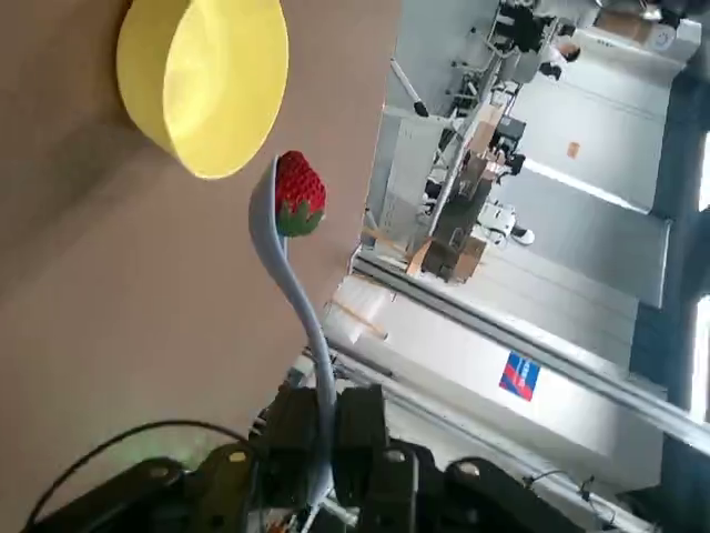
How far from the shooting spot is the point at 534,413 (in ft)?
12.019

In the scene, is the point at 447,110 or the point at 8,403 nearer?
the point at 8,403

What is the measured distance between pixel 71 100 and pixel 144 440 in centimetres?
37.0

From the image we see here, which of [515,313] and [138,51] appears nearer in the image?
[138,51]

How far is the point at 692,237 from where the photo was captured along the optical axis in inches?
196.51

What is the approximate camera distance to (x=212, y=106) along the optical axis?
0.301m

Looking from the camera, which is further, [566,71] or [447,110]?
[566,71]

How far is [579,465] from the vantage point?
147.85 inches

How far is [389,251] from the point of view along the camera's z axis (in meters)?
3.457

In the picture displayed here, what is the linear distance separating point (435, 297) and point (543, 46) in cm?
615.1

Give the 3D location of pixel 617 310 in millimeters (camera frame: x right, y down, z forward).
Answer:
(3039, 462, 4999)

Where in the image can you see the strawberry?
(296, 193)

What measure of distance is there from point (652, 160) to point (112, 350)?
7.311 metres

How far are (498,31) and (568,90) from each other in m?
1.471

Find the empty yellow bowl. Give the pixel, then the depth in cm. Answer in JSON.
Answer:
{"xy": [204, 84], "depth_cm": 29.4}

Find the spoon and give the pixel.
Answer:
[290,279]

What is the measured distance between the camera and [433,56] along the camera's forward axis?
13.512 feet

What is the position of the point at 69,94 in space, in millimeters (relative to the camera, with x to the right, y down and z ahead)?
(-149, -91, 219)

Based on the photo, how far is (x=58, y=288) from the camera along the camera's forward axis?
266 mm

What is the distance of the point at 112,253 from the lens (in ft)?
0.974
